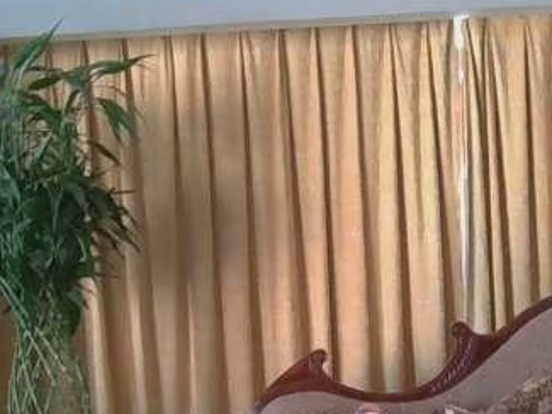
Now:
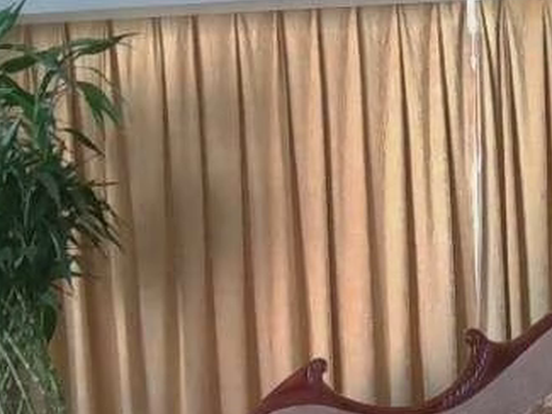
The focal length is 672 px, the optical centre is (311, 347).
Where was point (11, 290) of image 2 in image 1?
[41, 289]
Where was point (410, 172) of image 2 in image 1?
[402, 178]
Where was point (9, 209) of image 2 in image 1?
[40, 216]
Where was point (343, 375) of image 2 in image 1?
[342, 365]
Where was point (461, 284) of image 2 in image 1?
[449, 281]
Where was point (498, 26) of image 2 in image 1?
[483, 42]
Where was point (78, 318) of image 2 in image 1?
[97, 313]
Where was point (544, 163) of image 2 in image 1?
[526, 170]
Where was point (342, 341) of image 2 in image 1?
[340, 334]
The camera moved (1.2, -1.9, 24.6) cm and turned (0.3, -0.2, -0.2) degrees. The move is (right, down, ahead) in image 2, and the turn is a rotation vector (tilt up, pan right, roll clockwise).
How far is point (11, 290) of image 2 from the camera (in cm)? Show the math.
Match in image 1: (41, 289)
Lens distortion: small
Corrected for the turn = (41, 289) rotated by (-0.3, 0.2, 0.2) degrees = (44, 292)
Disparity in x = 44 − 11 = 33 px
Pixels from centre = 44 − 311 = -267 px
Depth = (focal length × move right − pixels from centre × move ahead) ÷ disparity = (672 × 1.2 − (-267) × 24.6) ÷ 33 = (806.4 − (-6568.2)) ÷ 33 = 7374.6 ÷ 33 = 223.5 cm
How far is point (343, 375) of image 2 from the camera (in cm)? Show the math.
Match in image 1: (342, 365)
Lens distortion: small
Corrected for the turn = (342, 365) rotated by (-0.3, 0.2, 0.2) degrees = (344, 369)
Disparity in y = 369 − 375 = -6 px, too small to triangulate
Depth ≈ 293.2 cm
